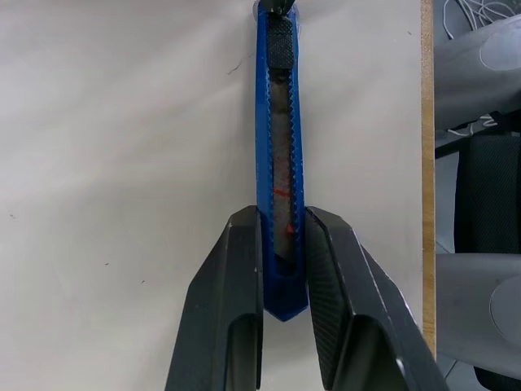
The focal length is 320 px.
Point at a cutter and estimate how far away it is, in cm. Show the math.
Location: (279, 163)
Opposite edges: (255, 161), (302, 159)
Apparent size = √((302 - 255)² + (161 - 159)²) = 47 px
True size ≈ 1.5 cm
Depth = focal length · true size / apparent size = 320 · 1.5 / 47 = 10.2 cm
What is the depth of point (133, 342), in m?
0.10
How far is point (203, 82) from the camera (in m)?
0.11
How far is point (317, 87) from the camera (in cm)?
12.1
